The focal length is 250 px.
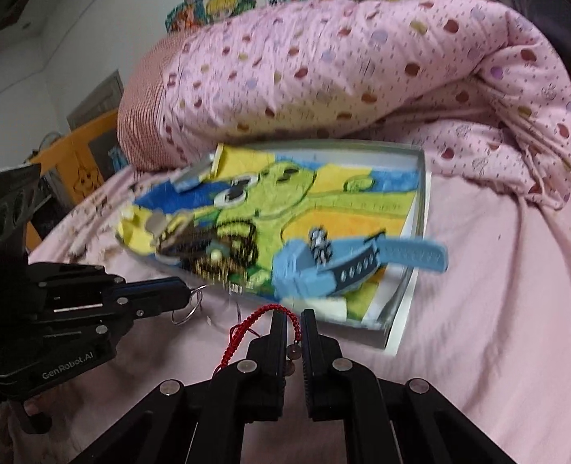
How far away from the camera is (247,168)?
39.3cm

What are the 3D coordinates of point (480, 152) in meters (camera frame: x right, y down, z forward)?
(0.239, -0.105, 0.228)

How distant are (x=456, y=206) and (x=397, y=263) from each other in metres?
0.143

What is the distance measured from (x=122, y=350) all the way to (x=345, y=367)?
0.207 meters

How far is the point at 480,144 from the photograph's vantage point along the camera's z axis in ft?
0.749

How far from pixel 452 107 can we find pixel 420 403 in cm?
36.1

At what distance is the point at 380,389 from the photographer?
0.200 ft

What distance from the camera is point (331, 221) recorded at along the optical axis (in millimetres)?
248

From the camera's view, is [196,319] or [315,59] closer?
[196,319]

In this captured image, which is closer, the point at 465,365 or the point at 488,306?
the point at 465,365

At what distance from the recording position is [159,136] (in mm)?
432

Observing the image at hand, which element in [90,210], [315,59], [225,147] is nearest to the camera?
[315,59]

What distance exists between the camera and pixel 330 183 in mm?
304

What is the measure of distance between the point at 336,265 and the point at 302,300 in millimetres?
28

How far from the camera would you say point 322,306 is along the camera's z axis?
138 mm

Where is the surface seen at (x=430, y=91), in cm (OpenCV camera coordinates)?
(19.8, -20.2, 26.3)

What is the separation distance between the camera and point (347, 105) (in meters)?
0.279
